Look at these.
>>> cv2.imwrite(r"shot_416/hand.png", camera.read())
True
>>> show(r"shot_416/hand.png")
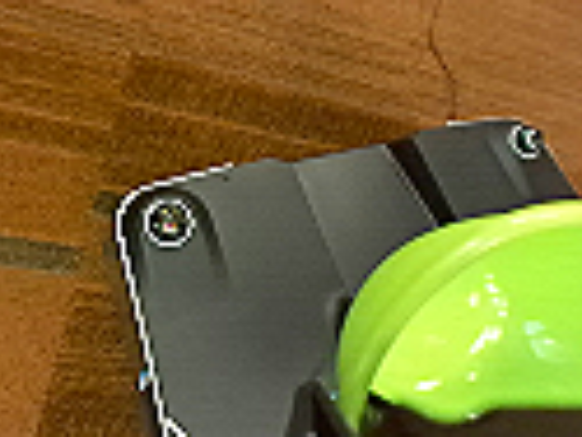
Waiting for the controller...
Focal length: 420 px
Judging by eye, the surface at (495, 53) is 116 cm from the camera.
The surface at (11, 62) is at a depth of 74 cm.
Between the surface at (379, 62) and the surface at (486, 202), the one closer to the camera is the surface at (486, 202).
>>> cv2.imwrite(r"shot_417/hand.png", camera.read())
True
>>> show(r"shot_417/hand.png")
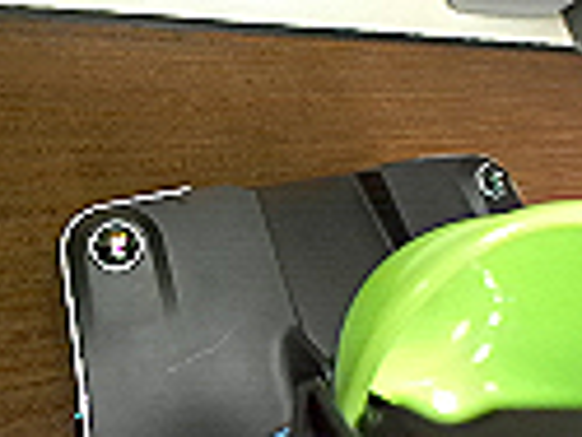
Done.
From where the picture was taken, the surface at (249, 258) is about 49 cm away.
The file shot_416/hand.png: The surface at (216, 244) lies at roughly 47 cm from the camera.
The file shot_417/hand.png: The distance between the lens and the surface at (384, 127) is 79 cm.
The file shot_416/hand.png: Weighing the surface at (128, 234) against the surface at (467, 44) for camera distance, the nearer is the surface at (128, 234).
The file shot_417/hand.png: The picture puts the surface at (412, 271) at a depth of 14 cm.
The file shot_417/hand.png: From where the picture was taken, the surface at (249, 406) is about 42 cm away.
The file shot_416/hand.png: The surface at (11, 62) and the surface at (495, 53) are 115 cm apart.
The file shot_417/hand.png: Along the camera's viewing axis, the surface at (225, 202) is 52 cm out.
